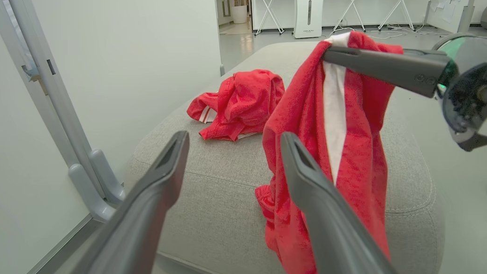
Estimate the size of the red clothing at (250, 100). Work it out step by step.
Physical size: about 16.5 cm
Edges: (199, 131), (282, 82)
Size in pixels = sqrt((282 - 199)^2 + (131 - 82)^2) = 96 px
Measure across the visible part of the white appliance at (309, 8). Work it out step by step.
Physical size: about 30.9 cm
Edges: (295, 7), (322, 9)
Size in pixels = sqrt((322 - 295)^2 + (9 - 7)^2) = 27 px
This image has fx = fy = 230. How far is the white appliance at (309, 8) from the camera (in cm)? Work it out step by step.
Depth = focal length * physical size / size in pixels = 230 * 30.9 / 27 = 263.2 cm
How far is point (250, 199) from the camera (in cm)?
32.8
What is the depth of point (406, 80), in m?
0.143
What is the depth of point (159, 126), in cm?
48.6
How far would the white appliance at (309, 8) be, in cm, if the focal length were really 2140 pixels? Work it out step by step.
Depth = focal length * physical size / size in pixels = 2140 * 30.9 / 27 = 2449.1 cm
